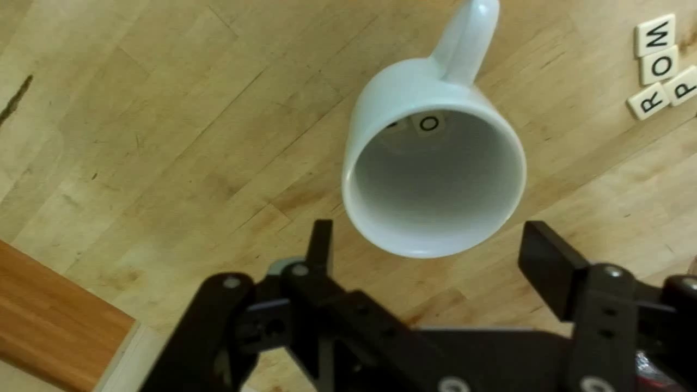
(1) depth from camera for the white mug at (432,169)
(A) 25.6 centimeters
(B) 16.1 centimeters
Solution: A
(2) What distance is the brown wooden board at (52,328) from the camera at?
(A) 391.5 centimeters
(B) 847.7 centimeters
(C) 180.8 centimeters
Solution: C
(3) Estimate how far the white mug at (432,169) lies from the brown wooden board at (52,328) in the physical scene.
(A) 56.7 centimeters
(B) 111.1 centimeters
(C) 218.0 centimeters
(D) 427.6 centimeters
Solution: C
